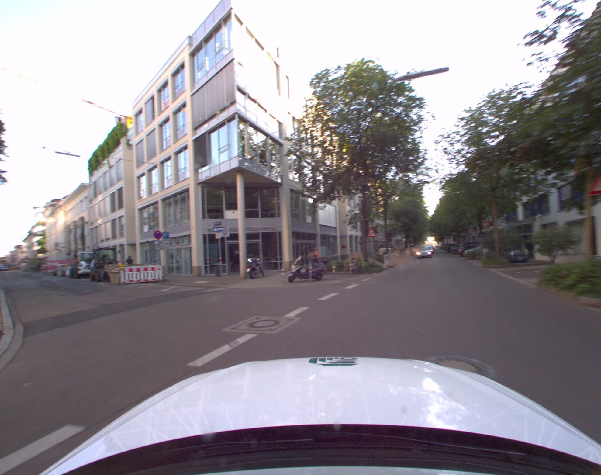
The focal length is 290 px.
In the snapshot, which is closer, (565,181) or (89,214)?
(565,181)

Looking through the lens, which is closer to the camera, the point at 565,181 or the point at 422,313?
the point at 422,313

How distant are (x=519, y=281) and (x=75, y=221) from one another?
66.8 metres

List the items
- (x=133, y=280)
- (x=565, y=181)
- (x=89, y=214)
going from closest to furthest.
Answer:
(x=565, y=181)
(x=133, y=280)
(x=89, y=214)

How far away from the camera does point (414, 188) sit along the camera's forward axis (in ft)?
80.0

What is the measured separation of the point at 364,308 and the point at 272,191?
19.9 meters

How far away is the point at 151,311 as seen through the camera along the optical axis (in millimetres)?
8830

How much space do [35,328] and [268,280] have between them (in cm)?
1011

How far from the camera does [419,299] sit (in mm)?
7705

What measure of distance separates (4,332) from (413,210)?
41.9 metres

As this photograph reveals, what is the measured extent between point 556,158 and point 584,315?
5004 millimetres

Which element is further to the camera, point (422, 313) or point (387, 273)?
point (387, 273)

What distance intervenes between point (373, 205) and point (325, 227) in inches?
215

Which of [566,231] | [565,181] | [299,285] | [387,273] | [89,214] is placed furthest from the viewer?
[89,214]

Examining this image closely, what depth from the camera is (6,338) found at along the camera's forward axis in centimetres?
714

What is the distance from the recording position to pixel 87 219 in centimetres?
4950

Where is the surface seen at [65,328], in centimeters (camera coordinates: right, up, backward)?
(-546, -213, -748)

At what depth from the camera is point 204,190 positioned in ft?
76.5

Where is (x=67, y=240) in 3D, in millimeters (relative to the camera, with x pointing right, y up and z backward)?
(-46499, -715, -64515)

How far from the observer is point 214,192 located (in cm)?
2567

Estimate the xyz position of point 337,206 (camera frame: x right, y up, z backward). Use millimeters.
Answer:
(4487, 3516, -34393)

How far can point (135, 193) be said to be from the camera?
31.5m

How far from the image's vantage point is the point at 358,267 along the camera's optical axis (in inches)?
750
